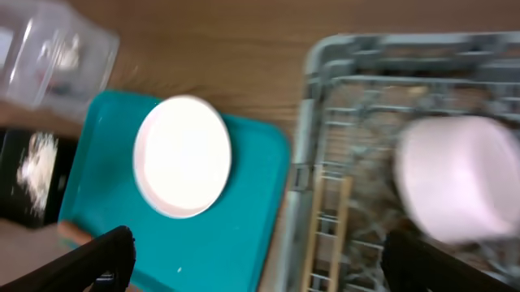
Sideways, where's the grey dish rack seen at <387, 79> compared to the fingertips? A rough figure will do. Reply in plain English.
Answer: The side-to-side move that centers the gripper on the grey dish rack is 154 mm to the right.
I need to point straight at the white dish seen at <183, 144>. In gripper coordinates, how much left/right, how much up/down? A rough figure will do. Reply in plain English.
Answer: To line the gripper up with the white dish seen at <183, 144> in its own frame, it should move 123 mm to the left and 107 mm down.
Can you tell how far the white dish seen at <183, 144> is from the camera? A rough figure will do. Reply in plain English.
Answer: The estimated depth of the white dish seen at <183, 144> from the camera is 428 mm.
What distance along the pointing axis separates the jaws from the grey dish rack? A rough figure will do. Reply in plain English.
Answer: To be level with the grey dish rack, the gripper must still advance 249 mm.
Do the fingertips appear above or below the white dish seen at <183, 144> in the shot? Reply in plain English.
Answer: In the shot, the fingertips are below the white dish seen at <183, 144>.
